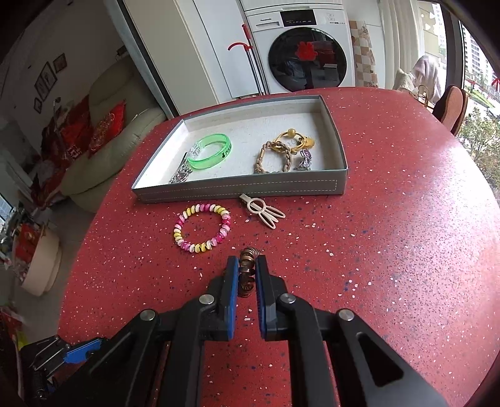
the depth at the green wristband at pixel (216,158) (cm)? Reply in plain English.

27 cm or so.

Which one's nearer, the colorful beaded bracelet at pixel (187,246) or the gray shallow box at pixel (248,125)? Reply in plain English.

The colorful beaded bracelet is closest.

